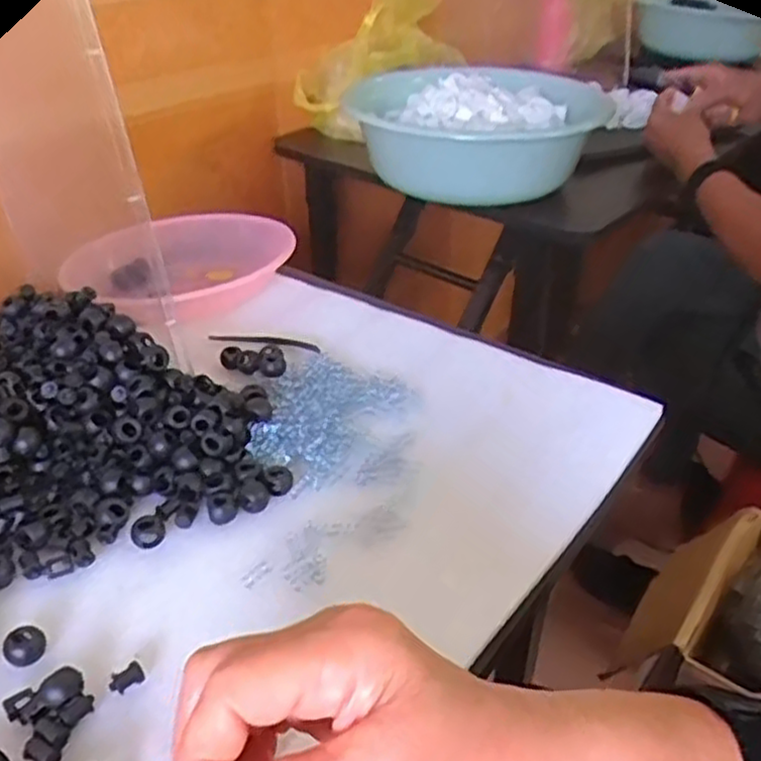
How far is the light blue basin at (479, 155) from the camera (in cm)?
83.9
